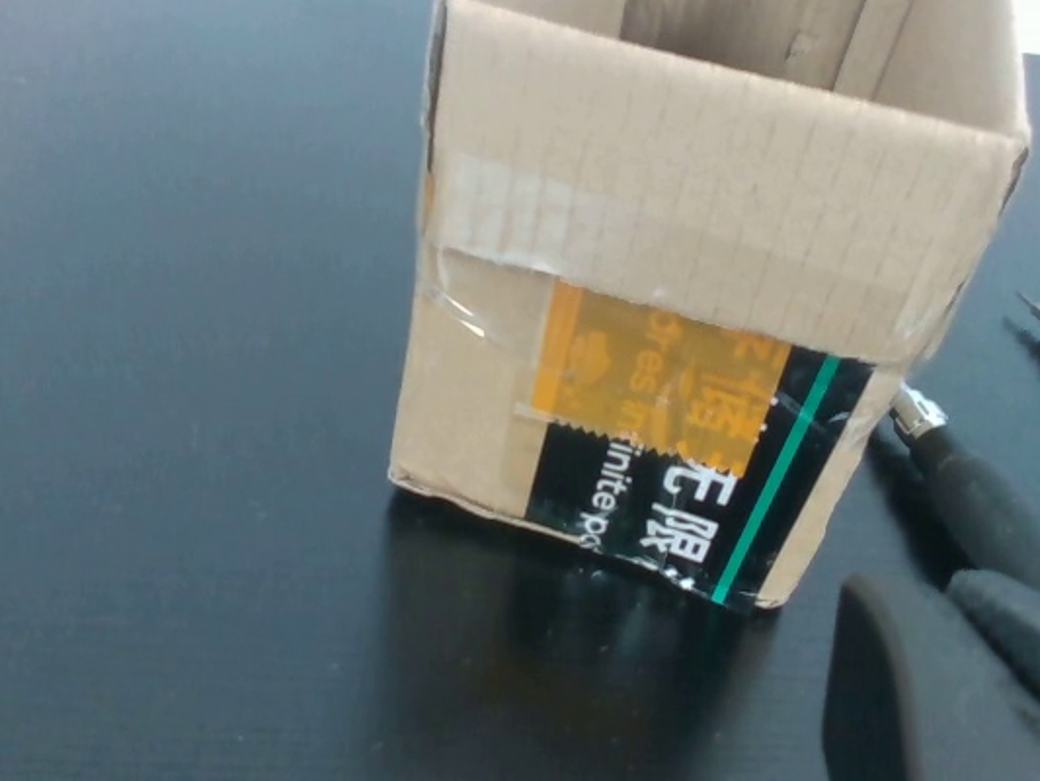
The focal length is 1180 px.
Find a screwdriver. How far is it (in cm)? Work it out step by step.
Location: (986, 500)
Endpoints: (956, 548), (1018, 494)
Apparent size = √((1018 − 956)² + (548 − 494)²) = 82 px
True size ≈ 2.0 cm
Distance from the camera = focal length × true size ÷ apparent size = 1180 × 2.0 ÷ 82 = 28.8 cm
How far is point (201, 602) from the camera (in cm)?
27.0
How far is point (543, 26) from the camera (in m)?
0.210
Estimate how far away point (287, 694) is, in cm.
25.4
